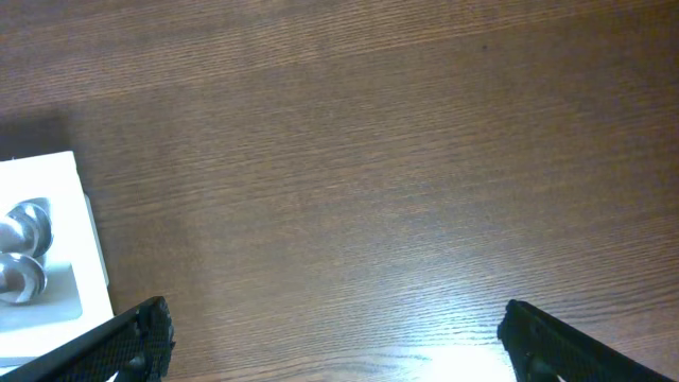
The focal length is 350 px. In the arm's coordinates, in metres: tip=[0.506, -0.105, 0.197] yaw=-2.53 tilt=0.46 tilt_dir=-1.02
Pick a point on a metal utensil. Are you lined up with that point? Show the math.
Metal utensil: pixel (22, 272)
Spot straight below the gripper: (330, 237)
Error right in the image ≈ -0.225 m
Error up in the image ≈ -0.021 m
Image right, in the arm's axes = (cos(yaw), sin(yaw)) = (cos(-2.53), sin(-2.53)) = (-0.819, -0.574)
Image up, in the arm's axes = (-sin(yaw), cos(yaw)) = (0.574, -0.819)
Move = error right · image right + error up · image up = -0.225 · (-0.819, -0.574) + (-0.021) · (0.574, -0.819) = (0.172, 0.146) m
Target = tip + move = (0.506, -0.105) + (0.172, 0.146) = (0.678, 0.041) m
Length of the move = √(0.172² + 0.146²) = 0.226 m
Lined up (within 0.02 m)? 0.226 ≥ 0.02, so no
